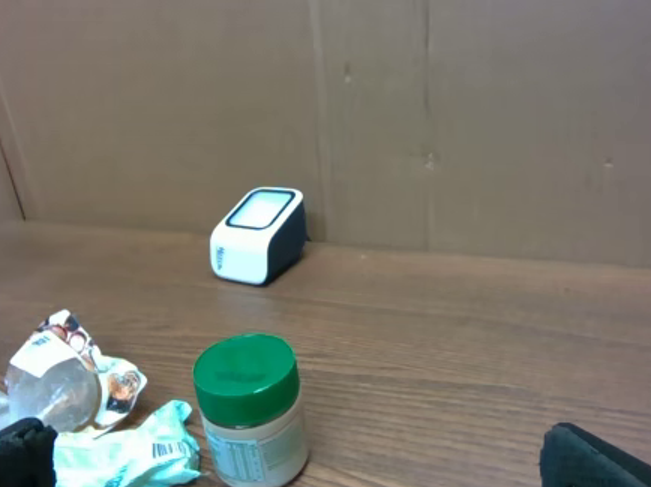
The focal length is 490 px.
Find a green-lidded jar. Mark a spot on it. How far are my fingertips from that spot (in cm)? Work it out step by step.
Where the fingertips would meet: pixel (308, 446), depth: about 9.5 cm
Green-lidded jar: pixel (245, 369), depth: about 30.3 cm
Forward = object depth - fingertip depth = 30.3 - 9.5 = 20.8 cm
Right of the fingertips: about -4.0 cm
Down from the fingertips: about 2.8 cm
Straight-line distance = sqrt(forward^2 + right^2 + down^2) = sqrt(20.8^2 + (-4.0)^2 + 2.8^2) = 21.4 cm
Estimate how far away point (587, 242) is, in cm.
55.8
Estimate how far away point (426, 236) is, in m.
0.638
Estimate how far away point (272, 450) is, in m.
0.300
